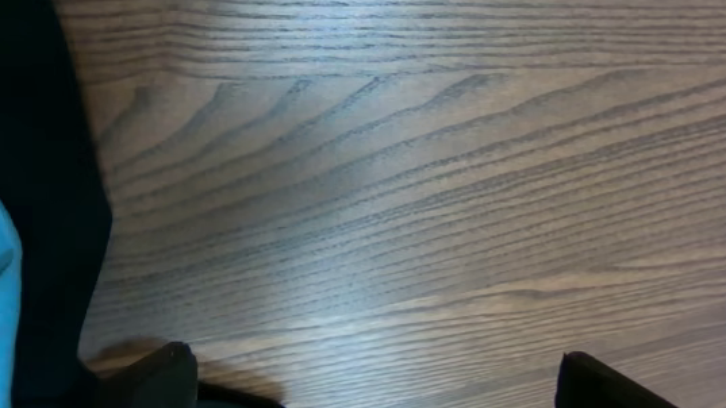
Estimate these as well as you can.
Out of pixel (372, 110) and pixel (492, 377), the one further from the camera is pixel (492, 377).
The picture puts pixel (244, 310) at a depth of 21.7cm.
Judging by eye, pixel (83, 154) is 17.3cm from the camera.
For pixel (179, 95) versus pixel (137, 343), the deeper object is pixel (137, 343).
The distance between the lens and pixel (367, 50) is 18.9cm.
